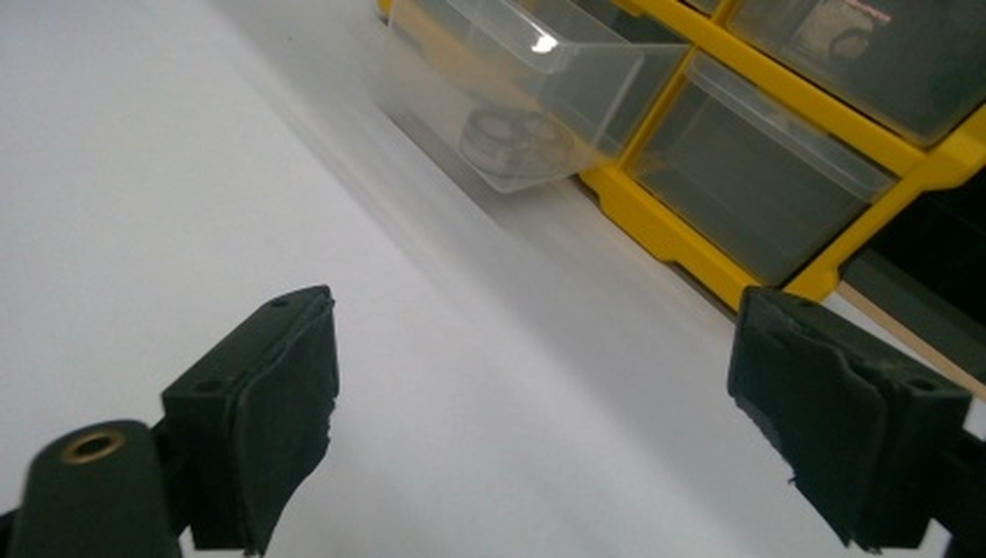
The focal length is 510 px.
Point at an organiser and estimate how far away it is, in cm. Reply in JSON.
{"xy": [524, 82], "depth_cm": 22.0}
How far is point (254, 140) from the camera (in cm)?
24.3
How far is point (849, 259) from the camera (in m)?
0.25
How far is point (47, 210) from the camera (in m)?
0.17
